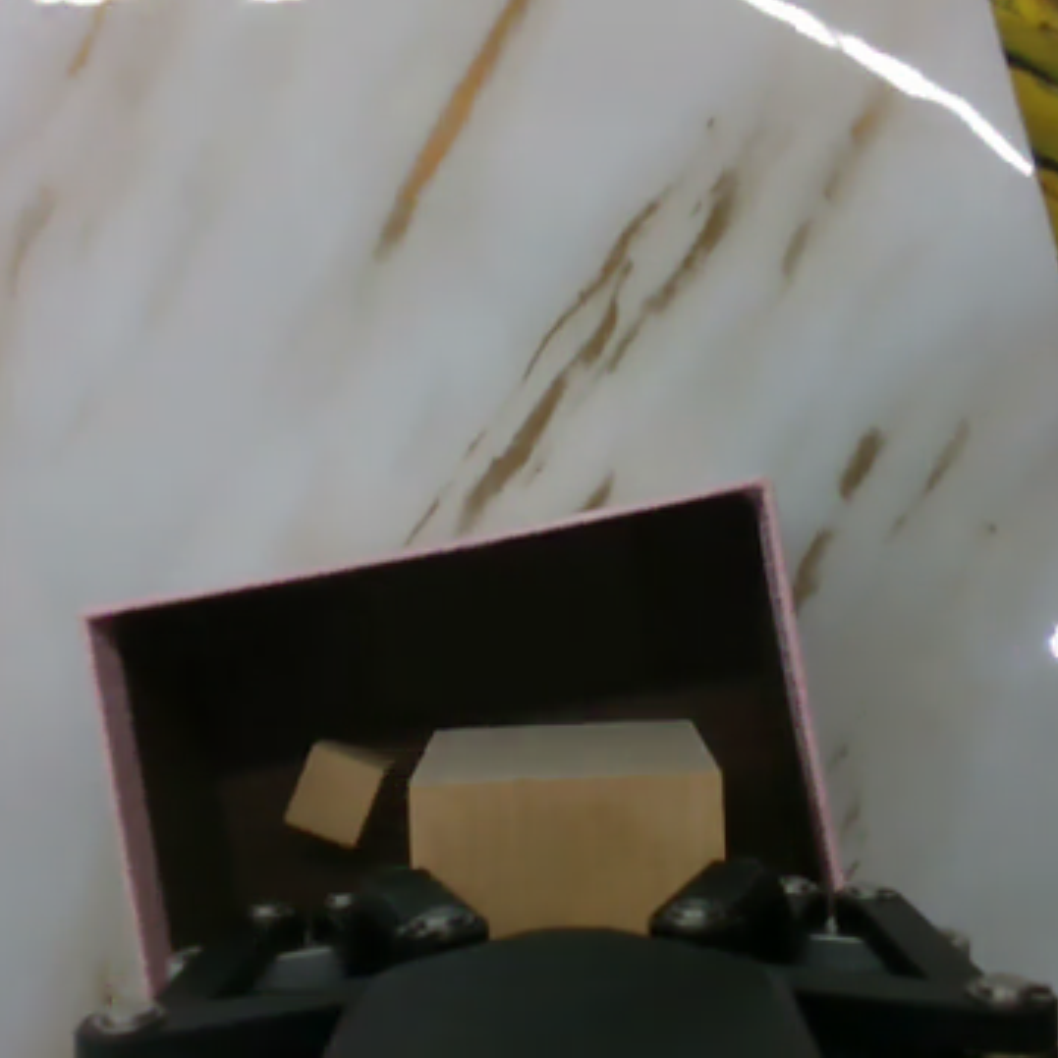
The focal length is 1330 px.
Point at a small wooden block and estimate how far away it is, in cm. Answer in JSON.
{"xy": [337, 788], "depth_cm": 32.0}
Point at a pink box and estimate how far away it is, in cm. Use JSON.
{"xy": [614, 614], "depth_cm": 34.1}
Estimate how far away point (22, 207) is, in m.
0.348
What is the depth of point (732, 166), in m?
0.350
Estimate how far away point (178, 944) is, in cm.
29.2
